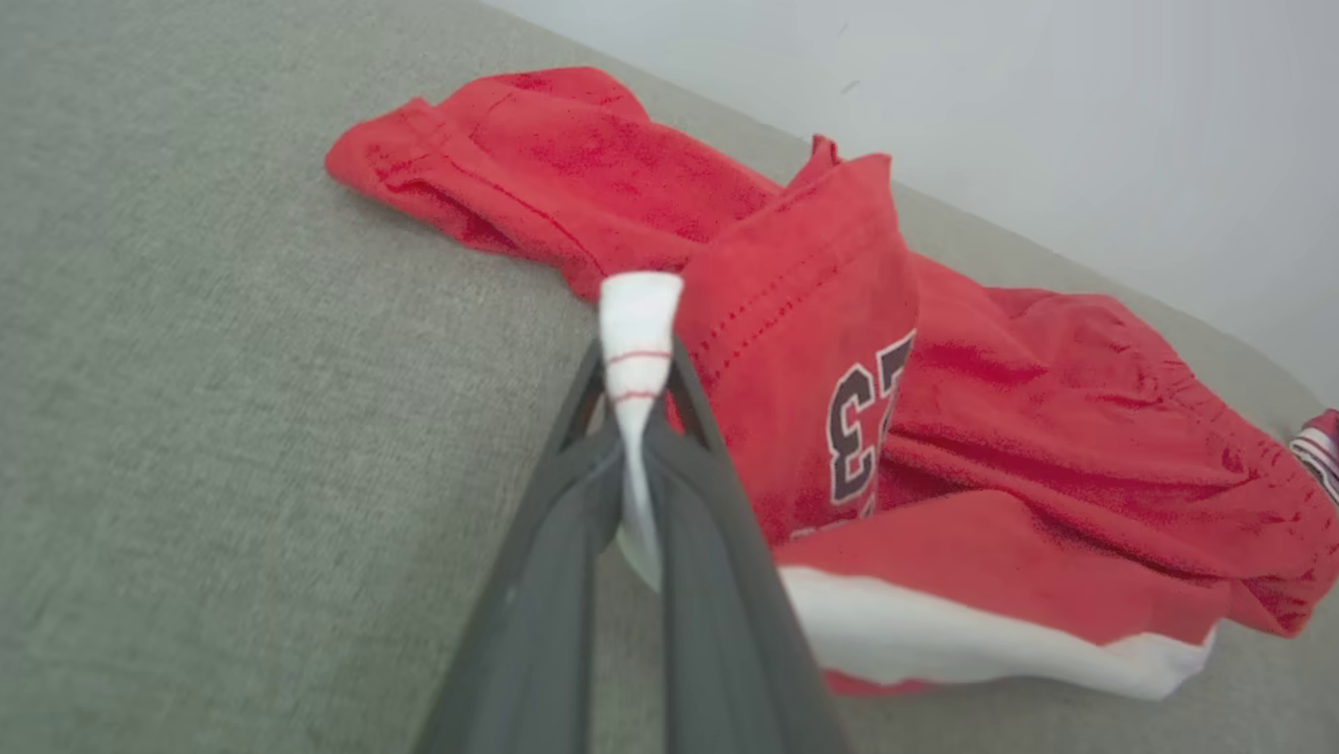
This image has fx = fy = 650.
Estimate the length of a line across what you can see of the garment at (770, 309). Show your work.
Real size ≈ 30.0 cm
Opposite edges: (507, 75), (1184, 678)
Size in the image = √((1184 - 507)² + (678 - 75)²) = 907 px
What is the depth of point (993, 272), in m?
0.36
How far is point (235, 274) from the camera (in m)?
0.17
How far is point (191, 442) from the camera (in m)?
0.14
